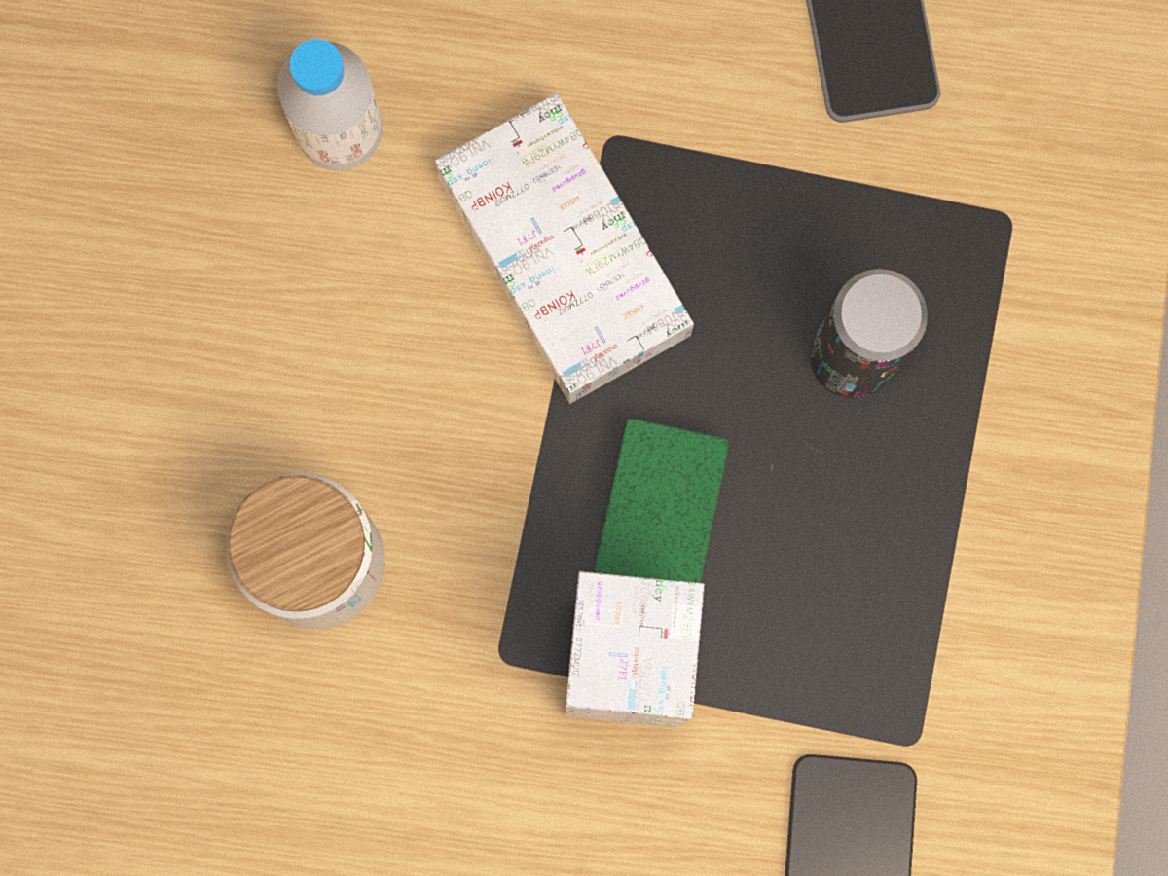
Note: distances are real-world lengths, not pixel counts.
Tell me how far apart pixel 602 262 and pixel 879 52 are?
0.752ft

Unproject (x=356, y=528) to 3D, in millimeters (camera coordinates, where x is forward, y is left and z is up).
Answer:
(1253, 128, -51)

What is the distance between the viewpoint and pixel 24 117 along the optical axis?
1409mm

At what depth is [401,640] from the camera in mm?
1360

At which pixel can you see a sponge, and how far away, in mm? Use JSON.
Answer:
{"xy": [662, 503], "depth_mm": 1339}

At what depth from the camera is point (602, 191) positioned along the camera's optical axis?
136.3 centimetres

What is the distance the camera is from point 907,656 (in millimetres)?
1359

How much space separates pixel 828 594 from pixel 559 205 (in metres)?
0.289

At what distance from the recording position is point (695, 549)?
133.5 centimetres

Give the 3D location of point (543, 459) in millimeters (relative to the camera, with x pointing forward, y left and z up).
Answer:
(1377, 25, -14)

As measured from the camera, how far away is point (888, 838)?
4.381 ft

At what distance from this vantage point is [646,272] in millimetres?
1355

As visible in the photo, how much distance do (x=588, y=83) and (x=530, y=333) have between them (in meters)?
0.169

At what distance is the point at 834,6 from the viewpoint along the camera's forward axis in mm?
1414

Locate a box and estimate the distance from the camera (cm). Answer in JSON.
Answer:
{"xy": [635, 649], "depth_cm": 116.8}

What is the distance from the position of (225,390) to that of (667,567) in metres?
0.297
